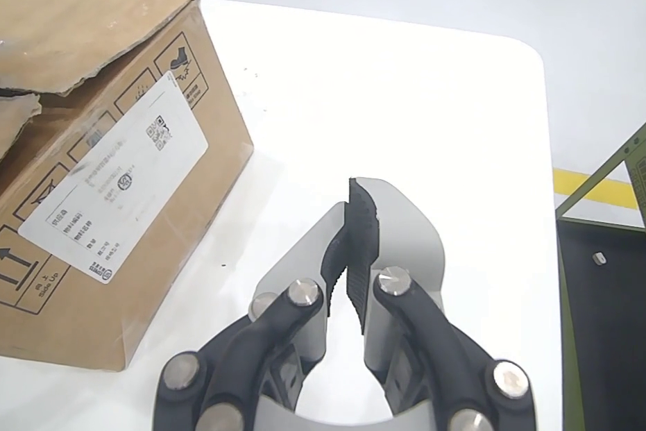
Query: Length of the white label (longest side), in cm? Just the number.
Result: 12.6
Query: How far is the white label from me, looking through this camera, in cm? Just the number.
Result: 20.1
Query: How long would a straight line from the box @ (95,144) to the white label @ (117,176) be, in cm? Just the number.
Result: 2.6
